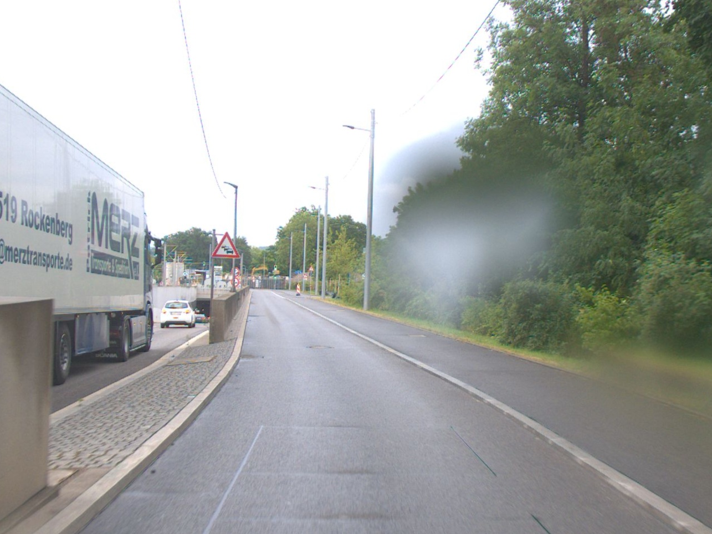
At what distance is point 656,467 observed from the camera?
7.54 meters

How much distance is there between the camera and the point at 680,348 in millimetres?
14738

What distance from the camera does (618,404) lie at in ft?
38.8

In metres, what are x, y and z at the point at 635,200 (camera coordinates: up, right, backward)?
(1.83, 8.02, -25.44)

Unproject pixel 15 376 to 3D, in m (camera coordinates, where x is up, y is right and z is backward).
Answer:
(-0.63, -2.05, -5.43)

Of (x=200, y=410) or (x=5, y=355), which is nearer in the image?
(x=5, y=355)

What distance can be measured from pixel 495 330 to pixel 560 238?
13.5 ft

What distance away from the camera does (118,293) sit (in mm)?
19502

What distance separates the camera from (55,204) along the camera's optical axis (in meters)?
14.2

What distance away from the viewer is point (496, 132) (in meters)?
34.0

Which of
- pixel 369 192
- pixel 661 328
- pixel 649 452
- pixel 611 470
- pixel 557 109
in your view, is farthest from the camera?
pixel 369 192

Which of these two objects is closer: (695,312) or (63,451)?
(63,451)

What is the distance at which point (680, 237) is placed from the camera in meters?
18.6

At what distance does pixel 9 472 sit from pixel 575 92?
28.0 metres

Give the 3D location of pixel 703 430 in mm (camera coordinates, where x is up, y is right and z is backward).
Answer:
(-1668, 3718, -9446)

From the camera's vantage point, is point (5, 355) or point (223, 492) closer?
point (5, 355)

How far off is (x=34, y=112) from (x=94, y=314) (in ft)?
16.5

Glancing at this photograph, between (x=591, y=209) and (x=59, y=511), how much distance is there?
19.8m

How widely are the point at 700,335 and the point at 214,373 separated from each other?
827 cm

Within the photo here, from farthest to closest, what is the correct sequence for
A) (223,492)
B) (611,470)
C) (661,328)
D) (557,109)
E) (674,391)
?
(557,109) → (661,328) → (674,391) → (611,470) → (223,492)

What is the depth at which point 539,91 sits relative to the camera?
31.1m

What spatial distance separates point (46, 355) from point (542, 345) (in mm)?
17669

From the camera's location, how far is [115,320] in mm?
19979
